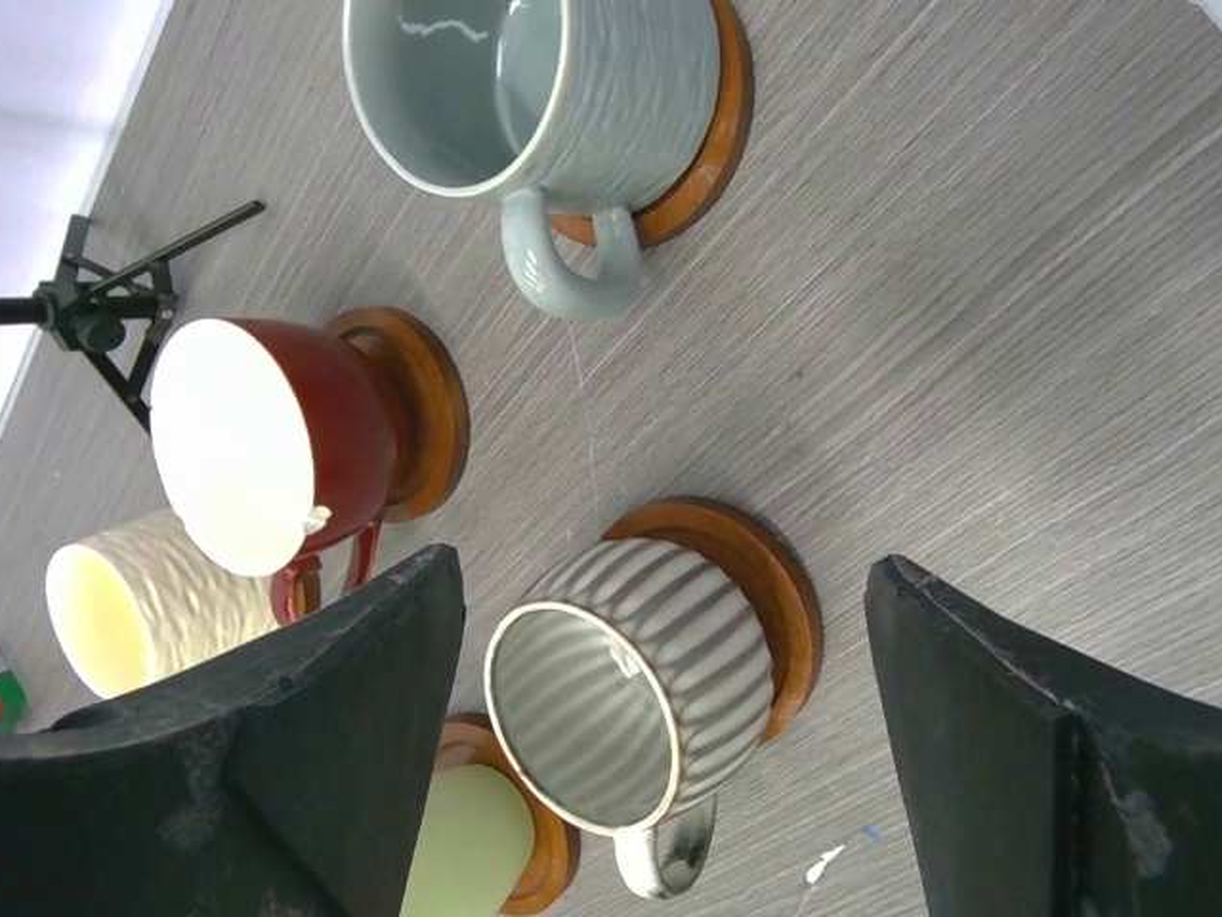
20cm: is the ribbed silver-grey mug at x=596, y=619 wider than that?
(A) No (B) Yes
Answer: (A)
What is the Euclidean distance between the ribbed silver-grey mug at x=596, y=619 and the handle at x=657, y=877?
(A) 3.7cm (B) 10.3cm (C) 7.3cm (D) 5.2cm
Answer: (B)
